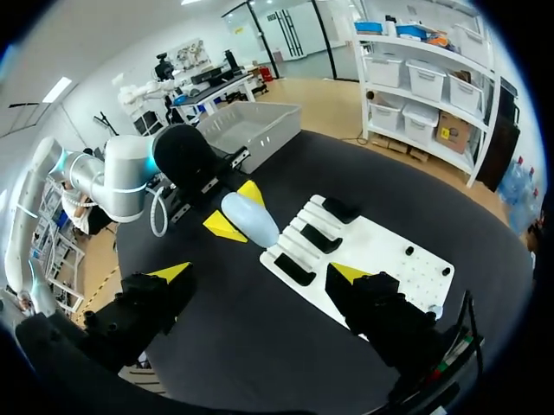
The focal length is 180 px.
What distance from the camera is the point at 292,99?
257.5cm

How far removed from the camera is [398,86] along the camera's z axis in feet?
2.894

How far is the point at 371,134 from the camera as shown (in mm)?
1495

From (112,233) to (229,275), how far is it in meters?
2.604

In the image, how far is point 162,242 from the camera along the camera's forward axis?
39.1cm

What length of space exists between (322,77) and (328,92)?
0.915 metres

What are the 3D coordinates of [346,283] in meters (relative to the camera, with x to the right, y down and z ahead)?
(0.039, 0.040, 0.077)

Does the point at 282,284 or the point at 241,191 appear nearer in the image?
the point at 241,191

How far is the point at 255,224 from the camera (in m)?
0.139

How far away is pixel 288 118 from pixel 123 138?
390 mm

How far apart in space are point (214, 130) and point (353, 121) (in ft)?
5.728

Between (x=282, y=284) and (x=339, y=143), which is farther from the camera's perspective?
(x=339, y=143)

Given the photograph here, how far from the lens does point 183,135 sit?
189 mm

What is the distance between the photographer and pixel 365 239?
0.247 metres

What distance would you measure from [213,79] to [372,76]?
162.6 cm

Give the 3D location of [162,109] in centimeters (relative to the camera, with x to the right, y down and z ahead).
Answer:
(-187.7, -167.5, 261.3)

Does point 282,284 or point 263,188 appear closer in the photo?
point 282,284

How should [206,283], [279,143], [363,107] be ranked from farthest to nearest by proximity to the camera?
[363,107] > [279,143] > [206,283]

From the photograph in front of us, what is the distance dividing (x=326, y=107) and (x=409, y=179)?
225.2cm

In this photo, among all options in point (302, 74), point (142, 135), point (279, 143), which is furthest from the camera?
point (302, 74)

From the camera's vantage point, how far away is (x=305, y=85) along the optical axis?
2.912 meters

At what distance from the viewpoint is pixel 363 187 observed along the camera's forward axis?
1.037 ft

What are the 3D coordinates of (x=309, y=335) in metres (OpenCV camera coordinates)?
(0.058, 0.180, 0.194)
